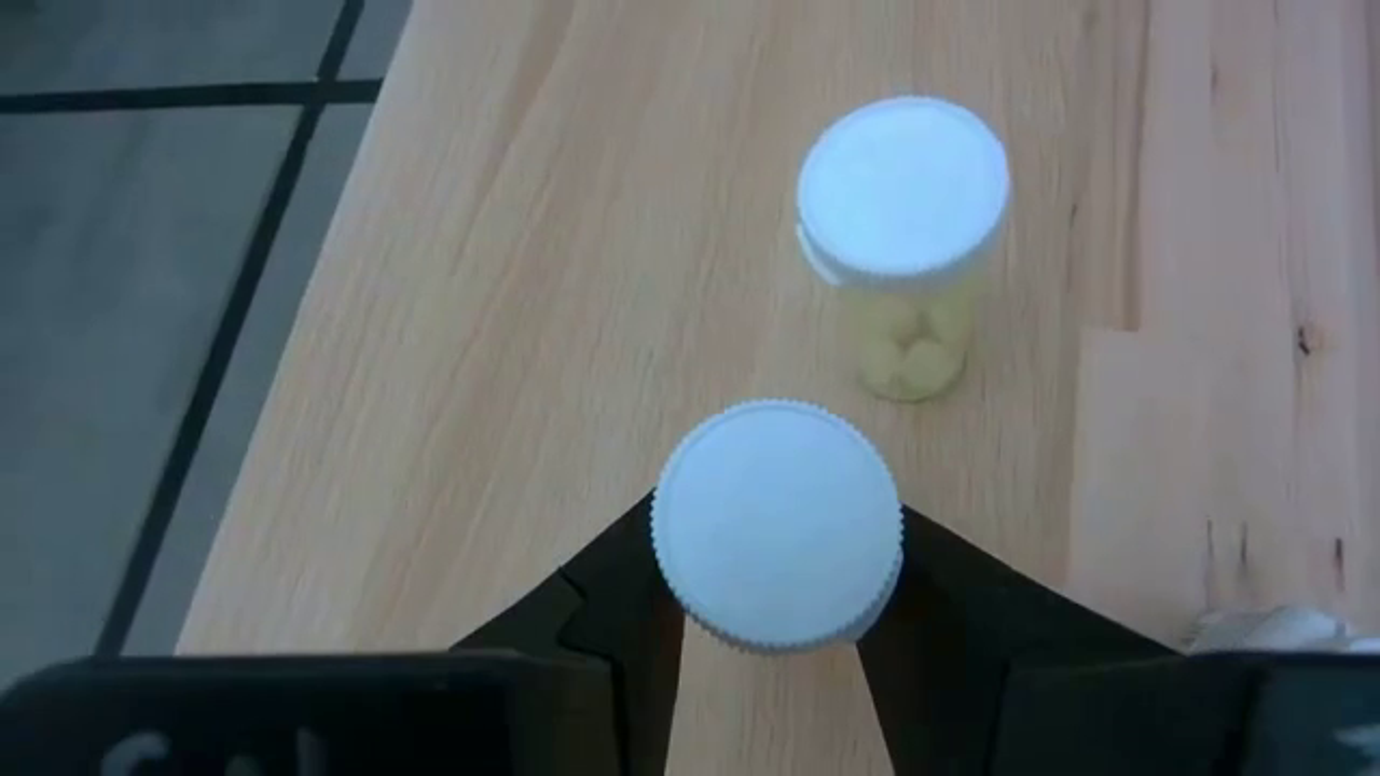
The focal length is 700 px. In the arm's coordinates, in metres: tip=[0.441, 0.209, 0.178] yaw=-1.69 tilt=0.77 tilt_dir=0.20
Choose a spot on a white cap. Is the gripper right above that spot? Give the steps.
White cap: pixel (773, 499)
Going straight down, the gripper lands at: (761, 517)
Gap right in the picture ≈ 0.010 m
Gap up in the picture ≈ -0.006 m (measured parallel to the ground, though from here the point appears above the landing spot)
Picture right, in the arm's axes = (cos(yaw), sin(yaw)) = (cos(-1.69), sin(-1.69)) = (-0.119, -0.993)
Picture up, in the arm's axes = (-sin(yaw), cos(yaw)) = (0.993, -0.119)
Move = gap right · picture right + gap up · picture up = 0.010 · (-0.119, -0.993) + (-0.006) · (0.993, -0.119) = (-0.007, -0.009) m
New position = tip + move = (0.441, 0.209) + (-0.007, -0.009) = (0.434, 0.200) m
Length of the move = √((-0.007)² + (-0.009)²) = 0.011 m
Lined up (within 0.02 m)? 0.011 < 0.02, so yes
